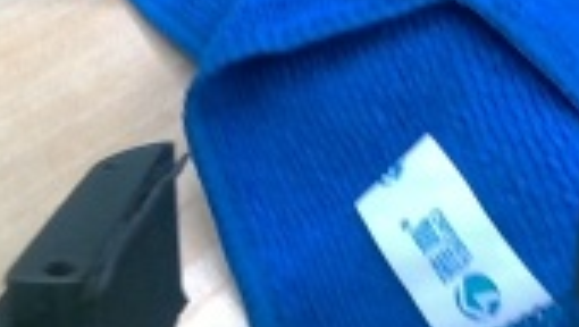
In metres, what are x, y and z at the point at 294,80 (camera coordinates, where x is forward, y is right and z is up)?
(0.142, 0.001, 0.016)

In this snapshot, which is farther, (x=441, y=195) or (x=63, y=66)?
(x=63, y=66)

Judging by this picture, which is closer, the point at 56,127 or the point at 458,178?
the point at 458,178

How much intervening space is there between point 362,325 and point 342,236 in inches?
0.65

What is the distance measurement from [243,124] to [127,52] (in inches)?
2.08

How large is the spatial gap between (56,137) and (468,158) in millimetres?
93

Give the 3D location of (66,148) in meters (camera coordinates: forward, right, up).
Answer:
(0.168, -0.050, 0.004)

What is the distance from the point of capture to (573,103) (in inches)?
5.01

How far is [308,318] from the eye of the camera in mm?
138

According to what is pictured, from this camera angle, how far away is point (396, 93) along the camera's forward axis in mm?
136

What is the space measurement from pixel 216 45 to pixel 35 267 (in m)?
0.082

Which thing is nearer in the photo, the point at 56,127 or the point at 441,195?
the point at 441,195

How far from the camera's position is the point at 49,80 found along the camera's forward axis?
17.8 centimetres

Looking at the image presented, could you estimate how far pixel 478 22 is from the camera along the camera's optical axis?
132 mm

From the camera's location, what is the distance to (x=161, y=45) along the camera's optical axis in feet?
0.608

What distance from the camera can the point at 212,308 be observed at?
0.148m

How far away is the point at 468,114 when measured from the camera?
131mm

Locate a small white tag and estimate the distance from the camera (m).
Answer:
(451, 243), 0.131 m
